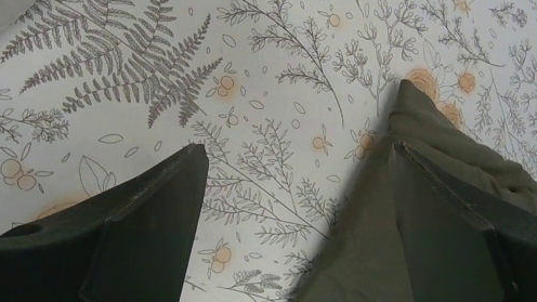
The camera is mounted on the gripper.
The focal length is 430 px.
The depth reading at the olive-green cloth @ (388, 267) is 29.6 centimeters.
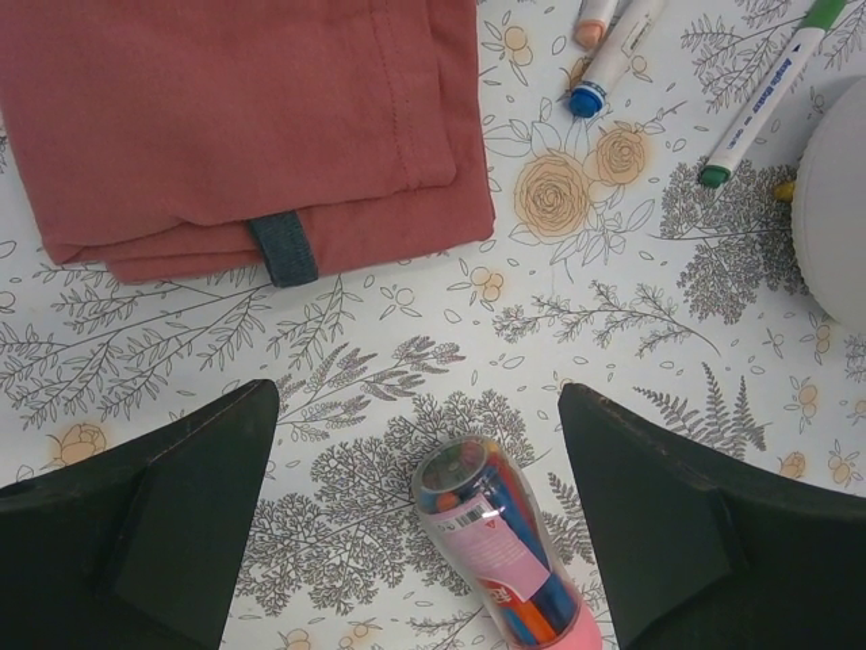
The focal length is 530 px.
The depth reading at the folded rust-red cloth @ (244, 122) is 18.6 centimeters.
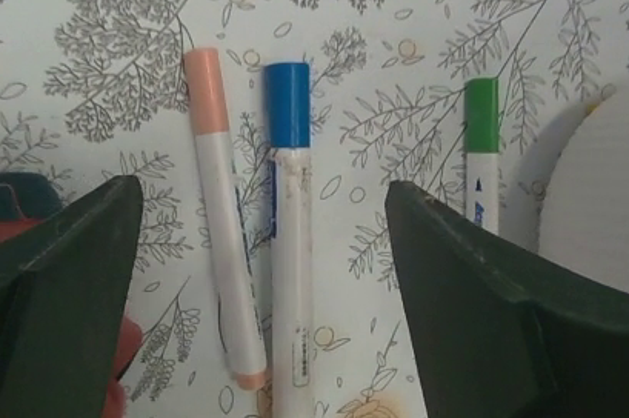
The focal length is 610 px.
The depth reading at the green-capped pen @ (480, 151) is 24.0 centimeters.
